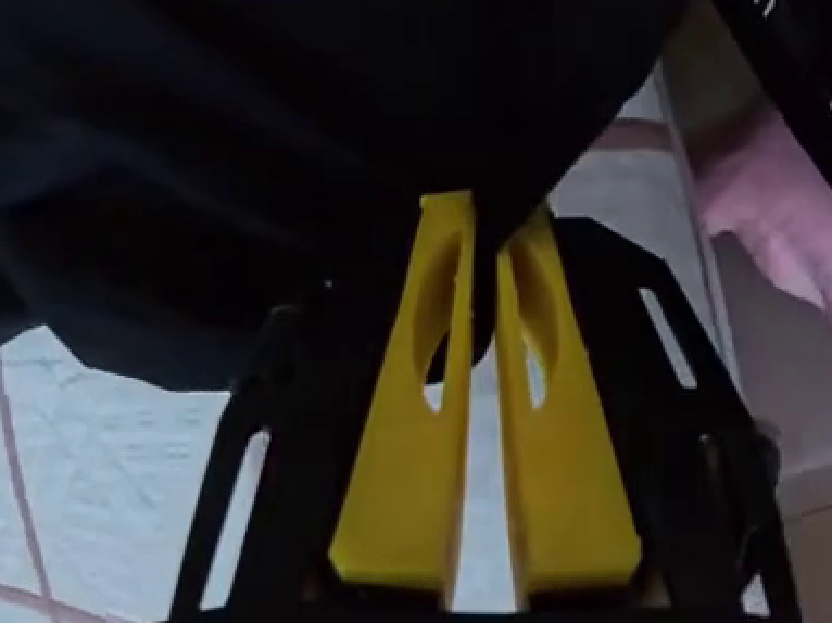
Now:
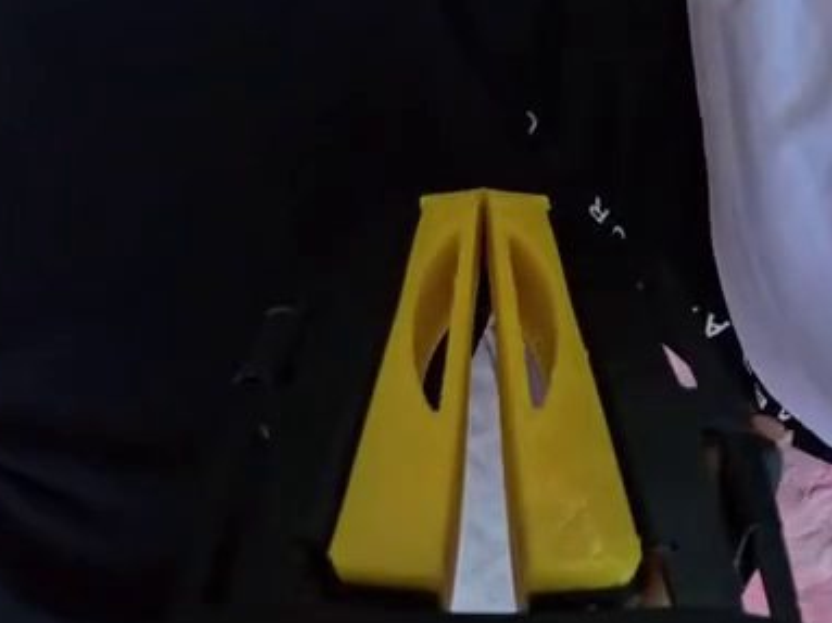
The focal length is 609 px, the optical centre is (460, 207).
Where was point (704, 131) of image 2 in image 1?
out of view
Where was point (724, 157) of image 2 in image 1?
out of view
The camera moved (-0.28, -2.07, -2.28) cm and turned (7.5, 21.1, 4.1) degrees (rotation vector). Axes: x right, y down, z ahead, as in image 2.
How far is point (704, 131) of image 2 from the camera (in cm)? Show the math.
Match in image 1: out of view, so can't triangulate
Depth by eye: about 27.3 cm
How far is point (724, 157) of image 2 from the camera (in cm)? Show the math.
Match in image 1: out of view, so can't triangulate
Depth by eye: about 26.0 cm
